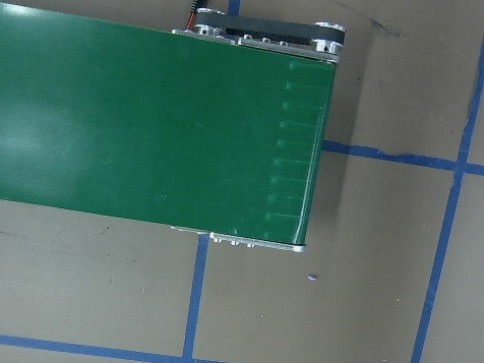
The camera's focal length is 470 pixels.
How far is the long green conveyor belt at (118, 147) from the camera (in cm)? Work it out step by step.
Physical span ≈ 14.7 cm
Edge pixels: (107, 215), (140, 28)
Apparent span = sqrt((140 - 107)^2 + (215 - 28)^2) = 190 px
Distance from the camera = focal length * physical span / apparent span = 470 * 14.7 / 190 = 36.4 cm
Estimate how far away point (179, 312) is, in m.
0.476
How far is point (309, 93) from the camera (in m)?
0.373
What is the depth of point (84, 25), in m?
0.358
